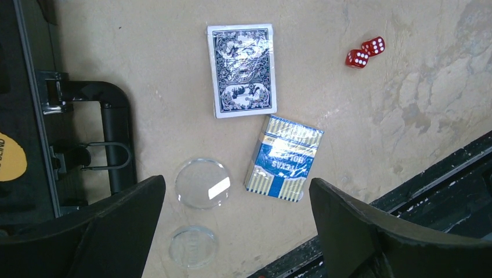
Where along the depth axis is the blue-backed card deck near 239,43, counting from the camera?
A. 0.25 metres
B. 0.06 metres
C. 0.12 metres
A
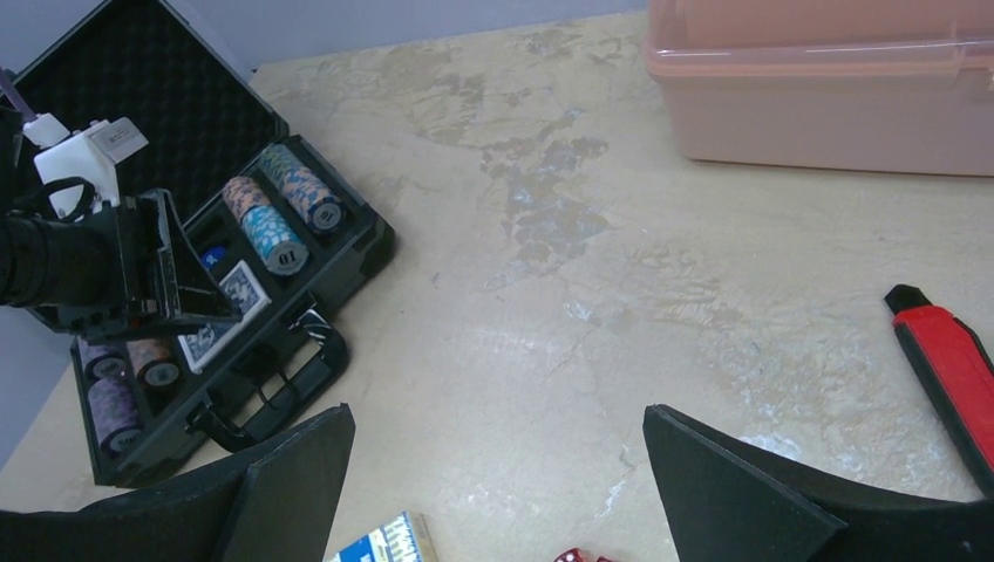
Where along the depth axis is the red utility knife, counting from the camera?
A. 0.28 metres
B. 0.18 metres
A
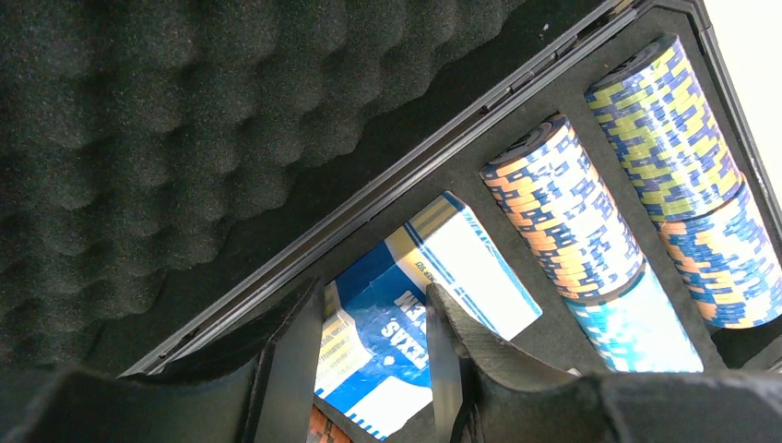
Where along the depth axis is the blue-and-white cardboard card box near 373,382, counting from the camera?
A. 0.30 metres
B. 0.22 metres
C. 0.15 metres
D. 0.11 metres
C
